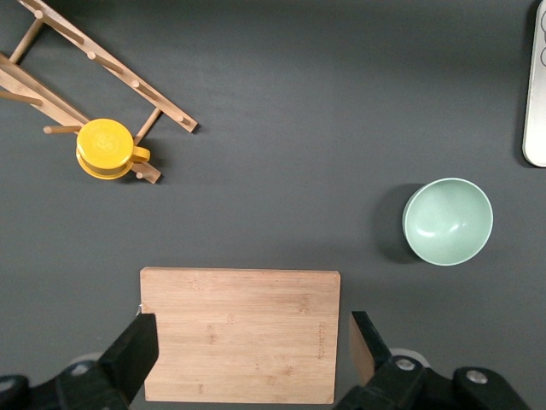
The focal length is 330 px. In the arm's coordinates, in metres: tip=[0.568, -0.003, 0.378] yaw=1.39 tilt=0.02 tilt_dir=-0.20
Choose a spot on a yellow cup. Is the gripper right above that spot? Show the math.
Yellow cup: at (107, 153)
Spot straight below the gripper: (269, 221)
Offset right in the picture ≈ -0.207 m
Offset up in the picture ≈ 0.110 m
Picture right, in the arm's axes = (cos(yaw), sin(yaw)) = (cos(1.39), sin(1.39)) = (0.180, 0.984)
Picture up, in the arm's axes = (-sin(yaw), cos(yaw)) = (-0.984, 0.180)
Move = offset right × picture right + offset up × picture up = -0.207 × (0.180, 0.984) + 0.110 × (-0.984, 0.180) = (-0.145, -0.184) m
New position = tip + move = (0.568, -0.003) + (-0.145, -0.184) = (0.423, -0.187) m
Distance to move = √((-0.145)² + (-0.184)²) = 0.234 m
Lined up (within 0.02 m)? 0.234 ≥ 0.02, so no
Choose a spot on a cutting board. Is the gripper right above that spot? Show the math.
Cutting board: at (247, 336)
Spot straight below the gripper: (269, 221)
Offset right in the picture ≈ -0.041 m
Offset up in the picture ≈ -0.196 m
Picture right, in the arm's axes = (cos(yaw), sin(yaw)) = (cos(1.39), sin(1.39)) = (0.180, 0.984)
Picture up, in the arm's axes = (-sin(yaw), cos(yaw)) = (-0.984, 0.180)
Move = offset right × picture right + offset up × picture up = -0.041 × (0.180, 0.984) + (-0.196) × (-0.984, 0.180) = (0.185, -0.076) m
New position = tip + move = (0.568, -0.003) + (0.185, -0.076) = (0.753, -0.079) m
Distance to move = √(0.185² + (-0.076)²) = 0.200 m
Lined up (within 0.02 m)? 0.200 ≥ 0.02, so no
